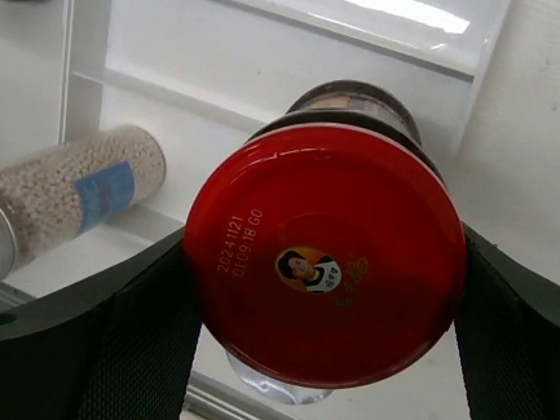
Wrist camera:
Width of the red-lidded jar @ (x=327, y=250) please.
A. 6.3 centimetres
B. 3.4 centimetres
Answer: A. 6.3 centimetres
